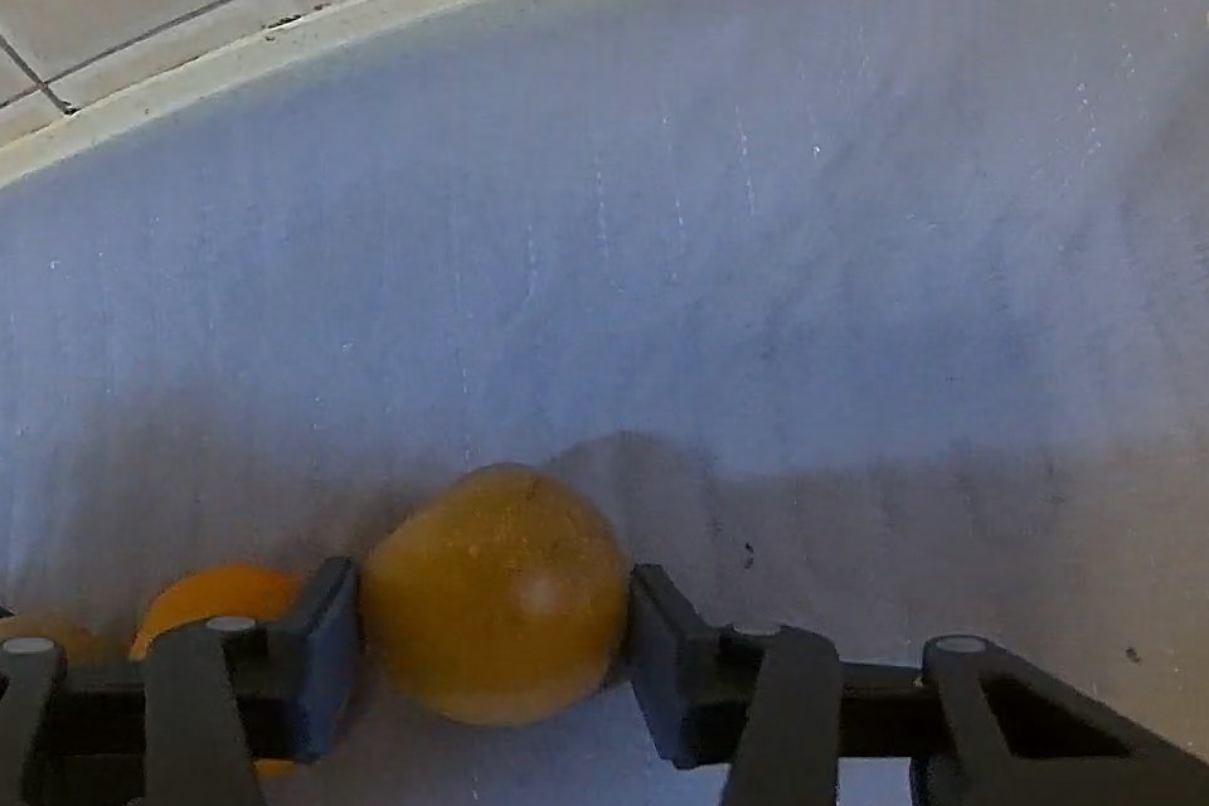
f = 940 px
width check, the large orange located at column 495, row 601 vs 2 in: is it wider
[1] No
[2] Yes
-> 1
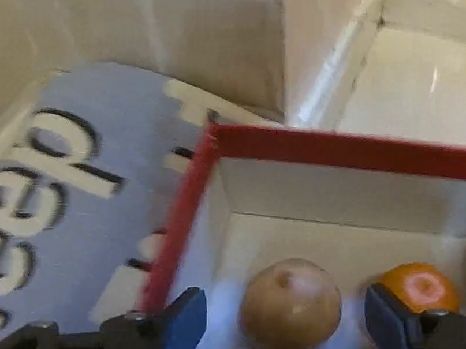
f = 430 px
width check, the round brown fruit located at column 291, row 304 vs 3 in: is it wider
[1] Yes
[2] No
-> 2
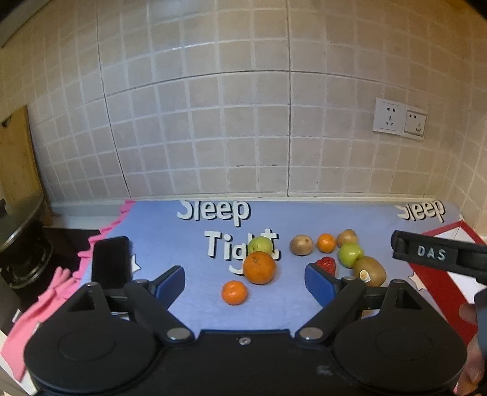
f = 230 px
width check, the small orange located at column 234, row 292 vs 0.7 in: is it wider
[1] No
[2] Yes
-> 2
